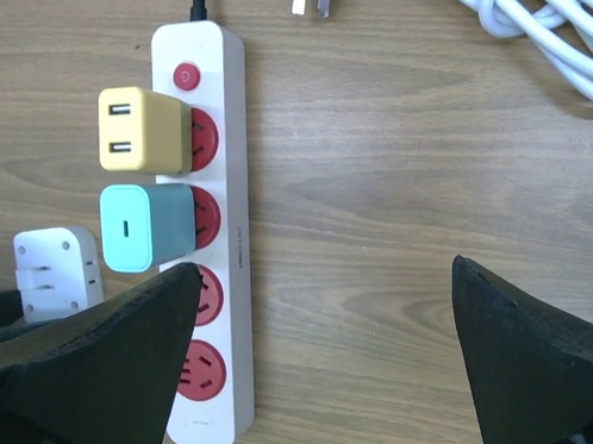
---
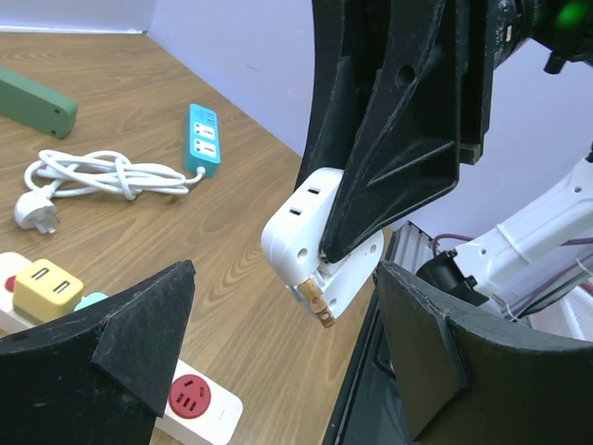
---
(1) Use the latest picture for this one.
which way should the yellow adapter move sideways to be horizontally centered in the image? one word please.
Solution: right
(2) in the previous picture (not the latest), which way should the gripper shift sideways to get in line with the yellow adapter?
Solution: left
